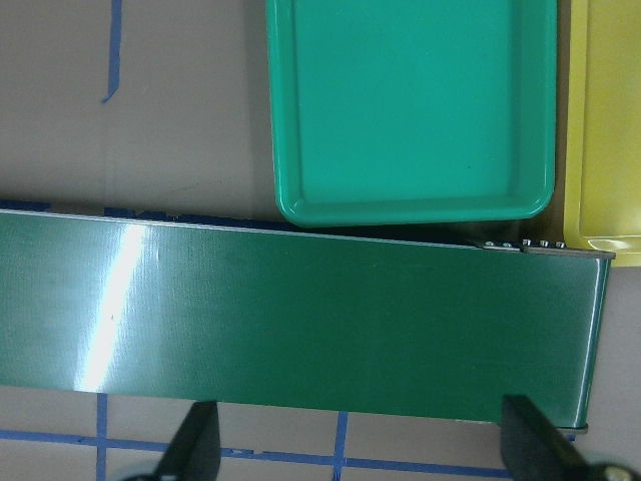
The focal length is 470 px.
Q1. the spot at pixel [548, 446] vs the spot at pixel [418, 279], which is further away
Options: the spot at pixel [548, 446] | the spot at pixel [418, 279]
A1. the spot at pixel [418, 279]

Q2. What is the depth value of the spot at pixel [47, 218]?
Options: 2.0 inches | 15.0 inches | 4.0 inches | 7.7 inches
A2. 15.0 inches

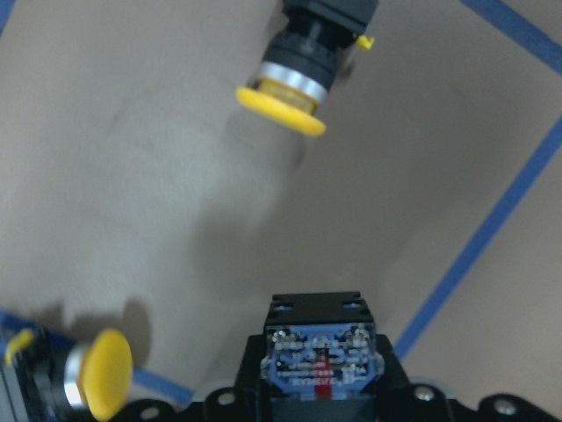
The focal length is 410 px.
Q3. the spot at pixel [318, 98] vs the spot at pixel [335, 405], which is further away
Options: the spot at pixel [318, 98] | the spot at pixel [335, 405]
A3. the spot at pixel [318, 98]

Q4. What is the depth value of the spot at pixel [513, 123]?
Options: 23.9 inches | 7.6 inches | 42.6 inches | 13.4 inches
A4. 7.6 inches

